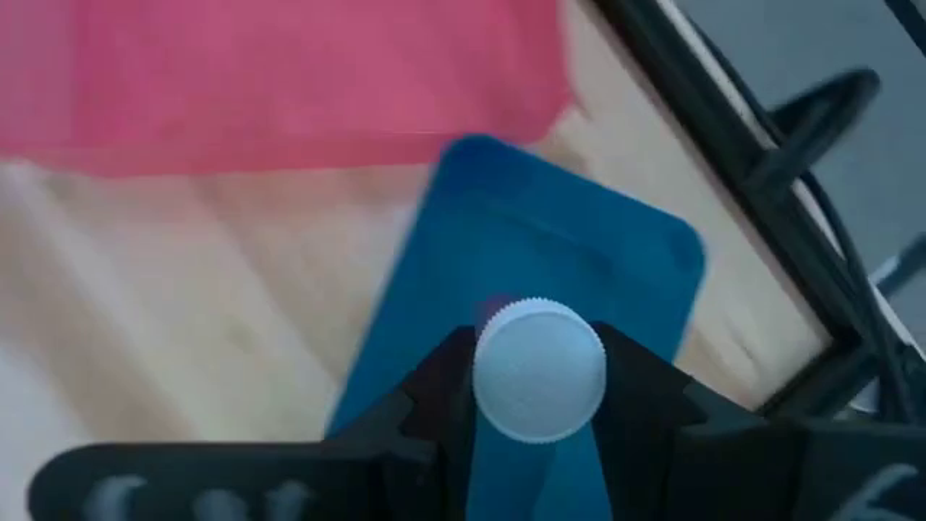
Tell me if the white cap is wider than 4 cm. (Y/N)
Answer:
N
